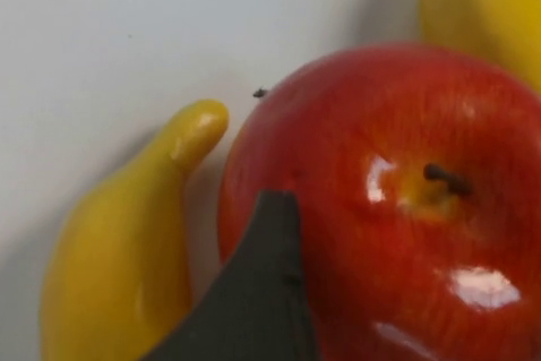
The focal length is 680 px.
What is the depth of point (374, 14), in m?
0.212
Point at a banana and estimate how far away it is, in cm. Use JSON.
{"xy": [488, 7], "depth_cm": 18.0}
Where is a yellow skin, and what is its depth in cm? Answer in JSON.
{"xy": [116, 288], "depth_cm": 14.7}
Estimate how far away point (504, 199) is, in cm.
12.3
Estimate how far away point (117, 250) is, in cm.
15.3
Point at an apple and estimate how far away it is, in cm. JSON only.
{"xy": [453, 222], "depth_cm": 12.3}
